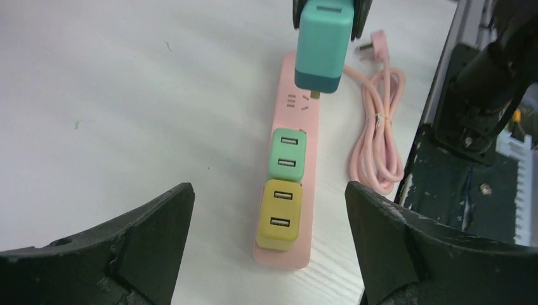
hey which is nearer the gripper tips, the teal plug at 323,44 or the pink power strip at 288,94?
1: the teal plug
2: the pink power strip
1
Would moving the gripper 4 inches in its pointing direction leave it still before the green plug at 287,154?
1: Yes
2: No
2
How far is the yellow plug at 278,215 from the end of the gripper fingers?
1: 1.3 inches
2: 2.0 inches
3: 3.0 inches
1
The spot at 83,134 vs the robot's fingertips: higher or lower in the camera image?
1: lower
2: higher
2
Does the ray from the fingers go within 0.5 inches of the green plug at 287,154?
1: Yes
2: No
2
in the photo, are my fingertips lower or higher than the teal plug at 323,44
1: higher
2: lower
2
